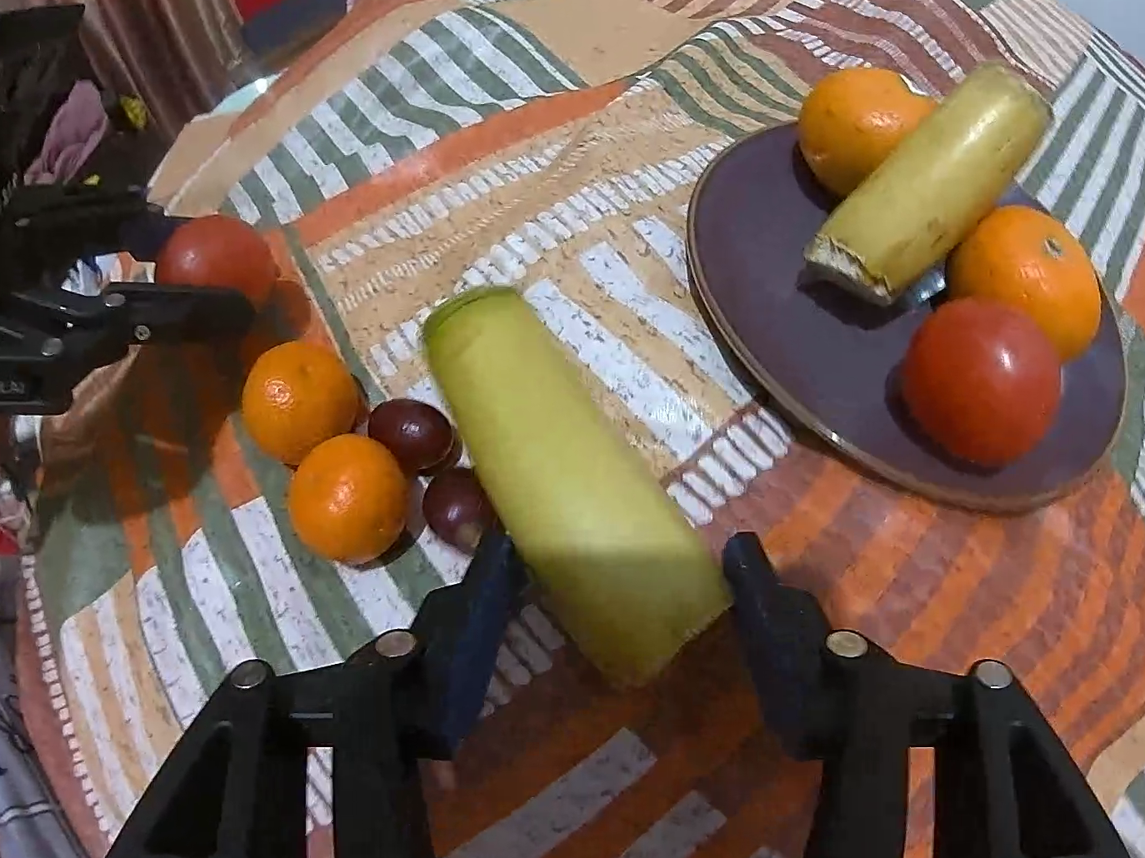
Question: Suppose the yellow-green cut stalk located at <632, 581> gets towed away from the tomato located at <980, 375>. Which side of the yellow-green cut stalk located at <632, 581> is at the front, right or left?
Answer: left

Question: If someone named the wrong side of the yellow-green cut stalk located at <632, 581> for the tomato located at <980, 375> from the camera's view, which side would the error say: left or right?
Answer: left

